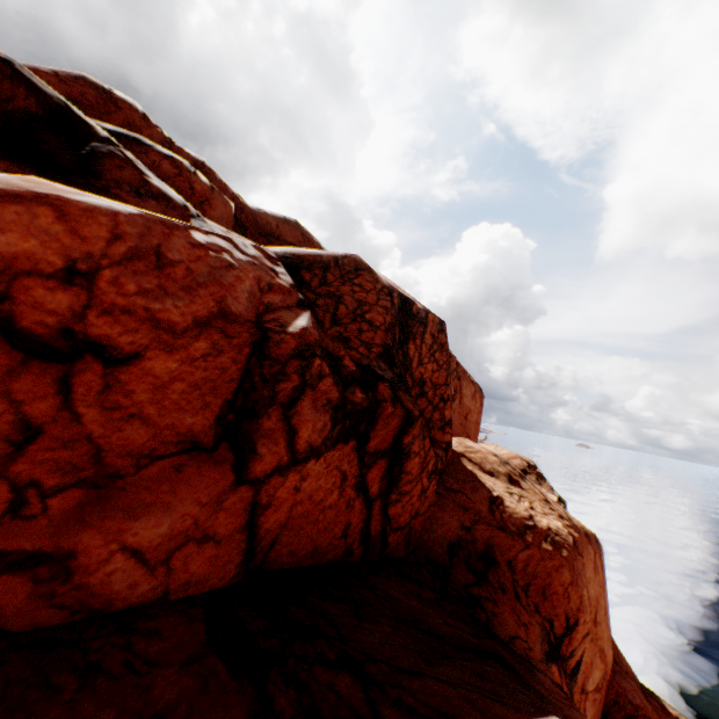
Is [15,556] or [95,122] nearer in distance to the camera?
[15,556]

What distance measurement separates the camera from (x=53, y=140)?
12002 millimetres

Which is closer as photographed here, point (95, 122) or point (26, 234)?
point (26, 234)

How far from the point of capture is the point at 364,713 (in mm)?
4448

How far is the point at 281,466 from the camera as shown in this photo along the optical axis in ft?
22.6

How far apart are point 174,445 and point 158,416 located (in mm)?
555

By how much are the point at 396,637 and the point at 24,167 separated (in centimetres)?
1439

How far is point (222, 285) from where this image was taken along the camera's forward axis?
6.88 m

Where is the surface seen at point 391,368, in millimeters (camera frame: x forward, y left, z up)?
(9402, -815, -217)

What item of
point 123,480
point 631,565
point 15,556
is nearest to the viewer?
point 15,556

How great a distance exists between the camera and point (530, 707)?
4.77 m

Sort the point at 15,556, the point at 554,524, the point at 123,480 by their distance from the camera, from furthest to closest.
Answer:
the point at 554,524 → the point at 123,480 → the point at 15,556

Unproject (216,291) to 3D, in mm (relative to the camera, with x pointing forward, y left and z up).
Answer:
(6785, 2610, 1241)

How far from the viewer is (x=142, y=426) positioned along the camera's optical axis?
19.2ft

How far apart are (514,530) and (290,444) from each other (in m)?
9.58

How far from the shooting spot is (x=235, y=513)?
6270 mm

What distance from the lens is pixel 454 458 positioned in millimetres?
16079

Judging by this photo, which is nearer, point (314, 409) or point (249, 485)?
point (249, 485)

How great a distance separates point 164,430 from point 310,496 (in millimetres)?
3023

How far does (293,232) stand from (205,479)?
23.4 metres

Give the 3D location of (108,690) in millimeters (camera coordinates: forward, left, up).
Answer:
(4157, 2759, -3640)

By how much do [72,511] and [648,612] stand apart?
5863 cm

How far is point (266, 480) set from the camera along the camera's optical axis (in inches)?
262
